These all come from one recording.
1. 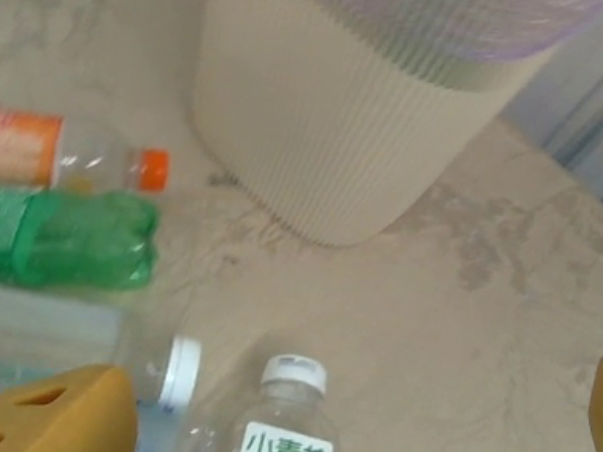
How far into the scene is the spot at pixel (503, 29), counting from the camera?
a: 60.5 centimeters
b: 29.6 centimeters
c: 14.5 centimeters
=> b
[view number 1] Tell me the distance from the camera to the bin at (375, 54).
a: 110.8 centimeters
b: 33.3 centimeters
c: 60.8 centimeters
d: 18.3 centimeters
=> b
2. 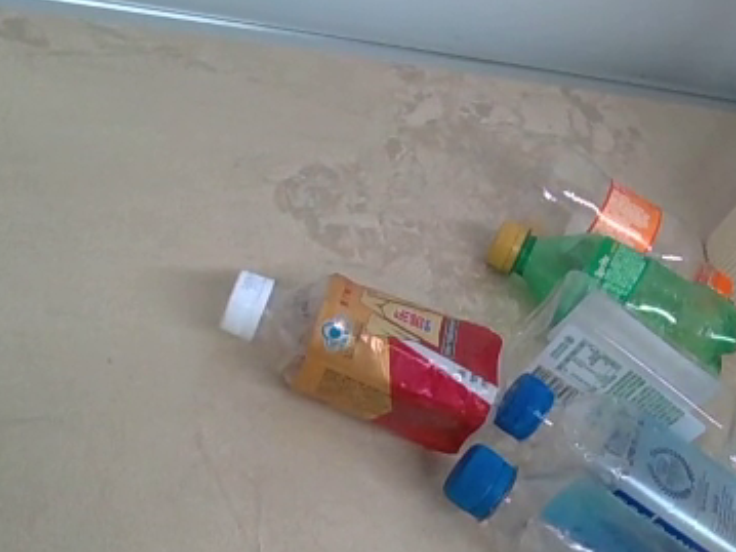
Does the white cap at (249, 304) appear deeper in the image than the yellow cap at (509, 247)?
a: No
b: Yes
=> a
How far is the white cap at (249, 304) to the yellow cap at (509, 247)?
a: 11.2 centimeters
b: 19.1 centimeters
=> b
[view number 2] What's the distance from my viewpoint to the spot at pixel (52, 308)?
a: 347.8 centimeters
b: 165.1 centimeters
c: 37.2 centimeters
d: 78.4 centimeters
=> c
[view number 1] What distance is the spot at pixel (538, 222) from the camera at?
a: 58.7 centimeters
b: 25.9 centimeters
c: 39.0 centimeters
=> a
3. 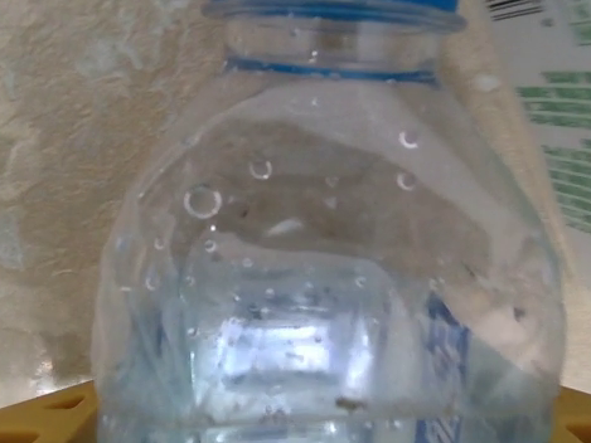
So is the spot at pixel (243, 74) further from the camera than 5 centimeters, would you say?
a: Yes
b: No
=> a
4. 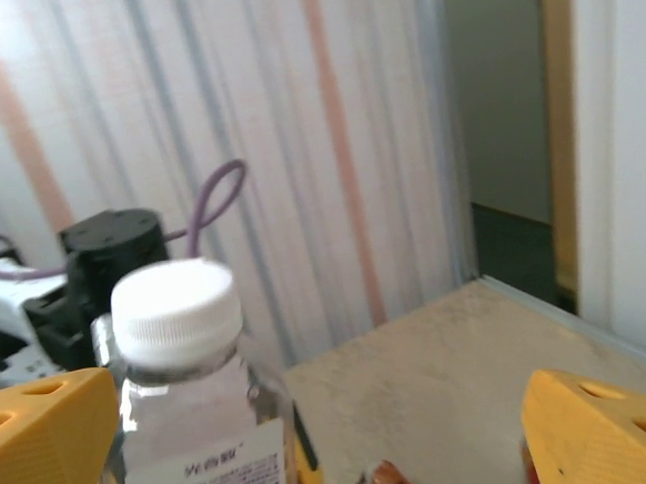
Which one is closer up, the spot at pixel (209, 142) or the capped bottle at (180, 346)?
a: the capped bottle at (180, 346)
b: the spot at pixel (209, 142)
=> a
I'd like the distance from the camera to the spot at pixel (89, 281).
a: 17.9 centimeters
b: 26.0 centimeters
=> b
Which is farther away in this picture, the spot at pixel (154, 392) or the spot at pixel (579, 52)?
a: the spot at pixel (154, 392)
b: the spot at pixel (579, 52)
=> b
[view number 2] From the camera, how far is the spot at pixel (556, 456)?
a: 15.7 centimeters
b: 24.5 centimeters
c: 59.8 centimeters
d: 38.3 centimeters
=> d
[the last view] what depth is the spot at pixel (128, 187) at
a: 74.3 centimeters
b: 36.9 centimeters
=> a
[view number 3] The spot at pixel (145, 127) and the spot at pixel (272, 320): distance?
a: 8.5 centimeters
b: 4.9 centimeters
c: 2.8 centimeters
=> b
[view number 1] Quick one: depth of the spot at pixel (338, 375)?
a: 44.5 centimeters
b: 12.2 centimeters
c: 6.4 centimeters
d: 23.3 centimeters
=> a
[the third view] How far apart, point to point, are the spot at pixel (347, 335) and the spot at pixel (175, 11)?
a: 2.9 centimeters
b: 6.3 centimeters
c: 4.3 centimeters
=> b
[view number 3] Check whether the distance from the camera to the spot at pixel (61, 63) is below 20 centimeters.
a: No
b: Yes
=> b
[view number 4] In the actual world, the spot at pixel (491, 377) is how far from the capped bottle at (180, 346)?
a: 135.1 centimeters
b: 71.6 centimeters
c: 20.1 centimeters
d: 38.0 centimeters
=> b
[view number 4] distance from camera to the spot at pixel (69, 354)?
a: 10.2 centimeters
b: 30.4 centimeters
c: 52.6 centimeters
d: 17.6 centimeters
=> b
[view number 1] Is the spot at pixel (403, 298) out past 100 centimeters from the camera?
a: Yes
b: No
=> b
